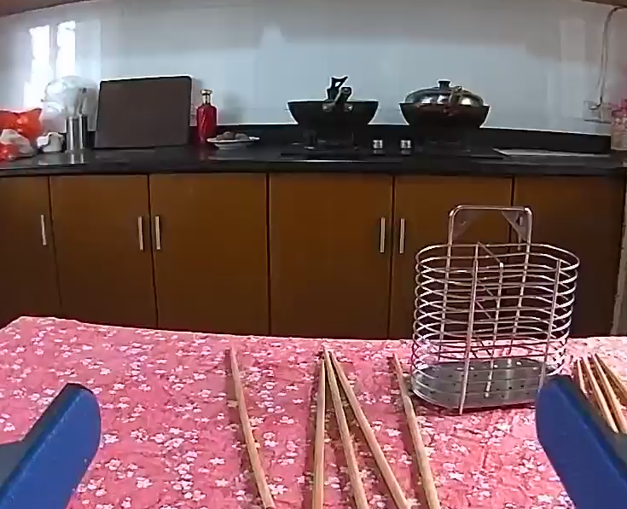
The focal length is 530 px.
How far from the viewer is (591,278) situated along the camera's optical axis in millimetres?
1579

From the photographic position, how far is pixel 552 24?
190.6 centimetres

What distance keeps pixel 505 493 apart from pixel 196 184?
139.0 cm

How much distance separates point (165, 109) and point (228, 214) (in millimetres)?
711

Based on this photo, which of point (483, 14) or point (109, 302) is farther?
point (483, 14)

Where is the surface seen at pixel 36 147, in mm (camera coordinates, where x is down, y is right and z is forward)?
(-452, -1196, 2012)

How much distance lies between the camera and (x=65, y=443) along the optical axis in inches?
3.73

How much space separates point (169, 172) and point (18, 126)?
38.00 inches

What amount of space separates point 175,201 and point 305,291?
0.489 meters

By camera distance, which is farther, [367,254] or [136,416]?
[367,254]

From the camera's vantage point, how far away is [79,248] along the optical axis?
1632mm

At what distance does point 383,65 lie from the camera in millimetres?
1993

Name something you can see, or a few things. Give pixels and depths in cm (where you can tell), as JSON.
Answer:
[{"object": "wire utensil holder", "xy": [494, 320]}, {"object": "stove", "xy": [391, 147], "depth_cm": 167.6}]

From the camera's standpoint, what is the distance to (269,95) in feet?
6.703

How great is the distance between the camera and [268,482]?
1.116 ft

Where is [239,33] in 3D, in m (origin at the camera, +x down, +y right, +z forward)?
(-0.894, -0.304, 1.993)

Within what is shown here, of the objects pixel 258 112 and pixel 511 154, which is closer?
pixel 511 154

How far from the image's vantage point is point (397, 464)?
0.359 metres
